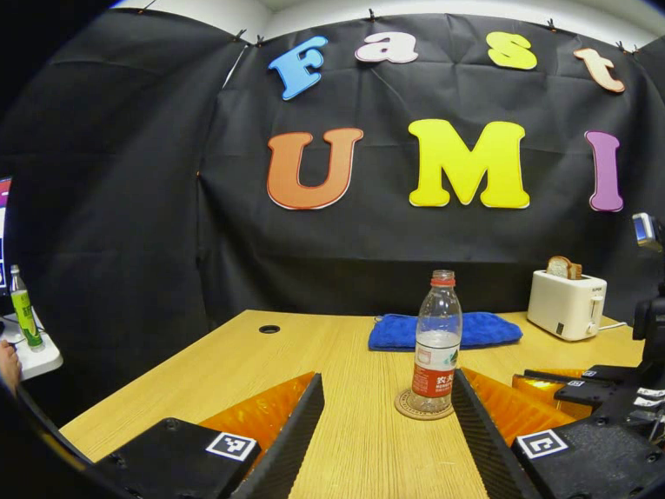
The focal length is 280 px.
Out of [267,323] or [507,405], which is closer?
[507,405]

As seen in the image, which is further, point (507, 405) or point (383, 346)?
point (383, 346)

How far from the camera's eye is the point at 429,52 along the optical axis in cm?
63.7

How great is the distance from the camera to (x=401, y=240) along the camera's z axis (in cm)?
67.2

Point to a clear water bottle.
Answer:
(438, 344)

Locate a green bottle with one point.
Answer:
(21,308)

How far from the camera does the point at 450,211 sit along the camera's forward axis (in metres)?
0.637

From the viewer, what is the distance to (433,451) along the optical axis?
0.207 m

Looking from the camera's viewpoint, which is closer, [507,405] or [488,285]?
[507,405]

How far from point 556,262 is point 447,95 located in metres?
0.604

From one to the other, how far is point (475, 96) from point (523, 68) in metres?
0.255

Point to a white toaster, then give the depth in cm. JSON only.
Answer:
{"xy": [566, 305], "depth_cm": 41.0}

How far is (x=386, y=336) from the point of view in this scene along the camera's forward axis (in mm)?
522

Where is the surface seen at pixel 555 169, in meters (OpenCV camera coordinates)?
(0.582, -0.259, 0.531)

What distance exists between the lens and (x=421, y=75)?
2.116 ft

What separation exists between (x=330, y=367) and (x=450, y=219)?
48.3 centimetres

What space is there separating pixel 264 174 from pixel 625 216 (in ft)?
3.543

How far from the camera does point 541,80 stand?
1.688 ft

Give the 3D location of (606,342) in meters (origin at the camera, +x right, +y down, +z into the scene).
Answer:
(0.587, 0.235, 0.344)

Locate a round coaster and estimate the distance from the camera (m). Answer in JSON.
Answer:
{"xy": [407, 409], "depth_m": 0.295}

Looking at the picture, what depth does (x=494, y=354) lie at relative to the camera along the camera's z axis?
416mm
